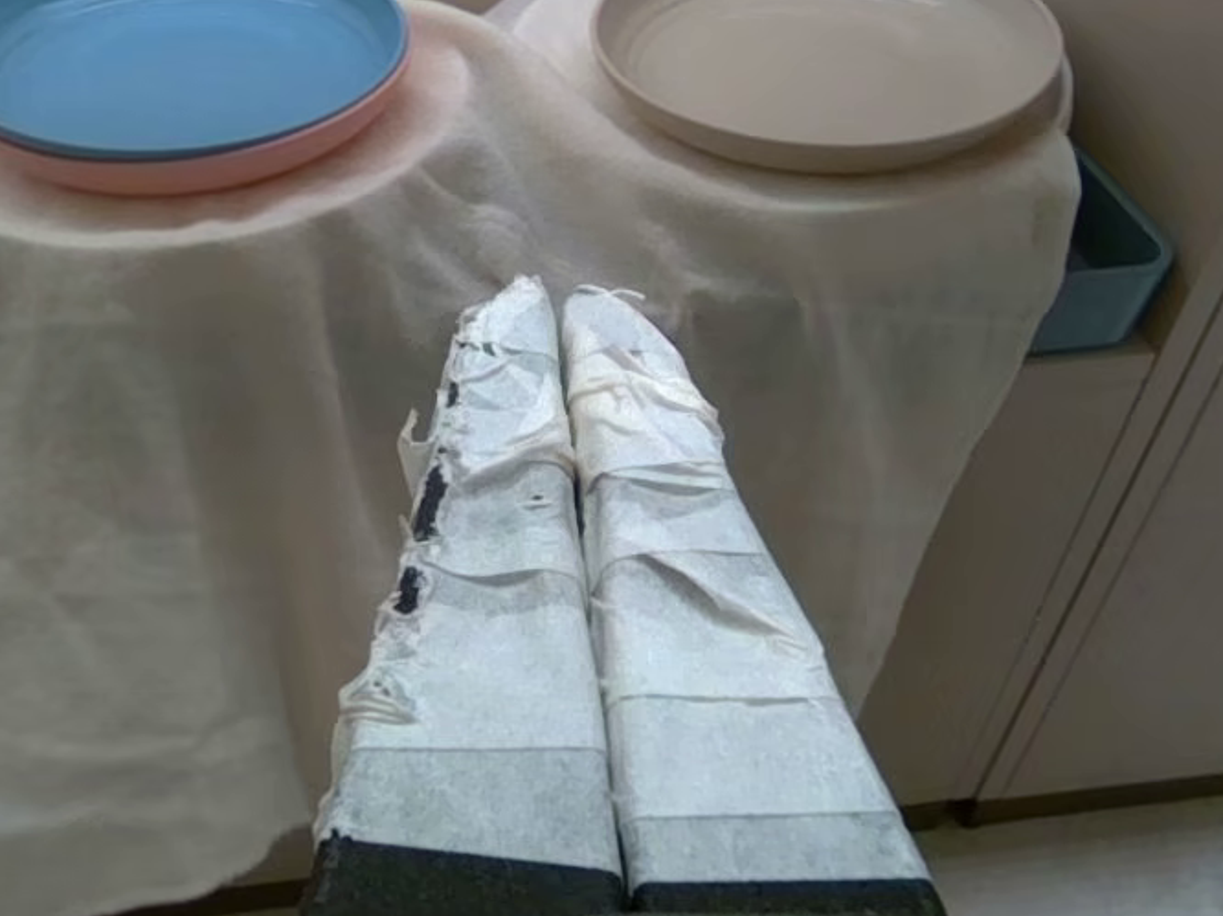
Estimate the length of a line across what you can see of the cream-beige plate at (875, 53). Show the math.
Physical size ~ 20.2 cm
Edges: (595, 53), (1064, 53)
Apparent size = 1064 - 595 = 469 px
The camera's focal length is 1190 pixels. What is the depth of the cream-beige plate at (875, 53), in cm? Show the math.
Depth = focal length * physical size / apparent size = 1190 * 20.2 / 469 = 51.3 cm
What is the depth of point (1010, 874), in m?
0.758
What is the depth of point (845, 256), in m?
0.460
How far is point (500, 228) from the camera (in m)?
0.478
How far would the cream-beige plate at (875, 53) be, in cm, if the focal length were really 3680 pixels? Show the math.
Depth = focal length * physical size / apparent size = 3680 * 20.2 / 469 = 158.5 cm
